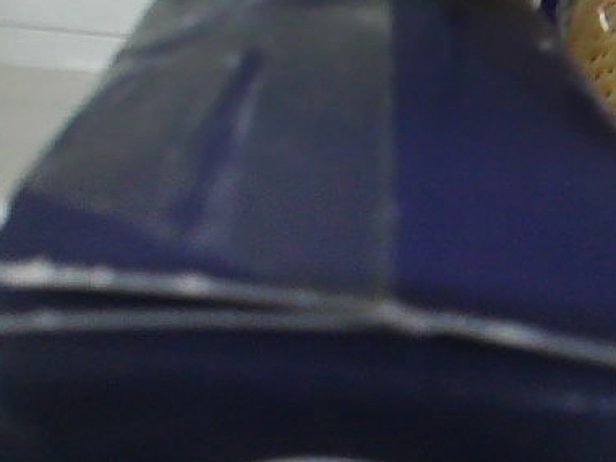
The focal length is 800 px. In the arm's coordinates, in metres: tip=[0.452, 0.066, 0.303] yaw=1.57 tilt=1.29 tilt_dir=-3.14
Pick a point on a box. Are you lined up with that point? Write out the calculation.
Box: at (368, 234)
Where the gripper would land if lowered straight down: (289, 424)
Gap right in the picture: about 0.003 m
Gap up in the picture: about -0.035 m (measured in the arm's xy plane; from this camera angle, the point appears above the landing spot)
Picture right, in the arm's axes = (cos(yaw), sin(yaw)) = (cos(1.57), sin(1.57)) = (0.001, 1.000)
Picture up, in the arm's axes = (-sin(yaw), cos(yaw)) = (-1.000, 0.001)
Move = gap right * picture right + gap up * picture up = 0.003 * (0.001, 1.000) + (-0.035) * (-1.000, 0.001) = (0.035, 0.003) m
Target = tip + move = (0.452, 0.066) + (0.035, 0.003) = (0.487, 0.069) m
Length of the move = sqrt(0.035^2 + 0.003^2) = 0.035 m
Lined up (within 0.02 m)? 0.035 >= 0.02, so no
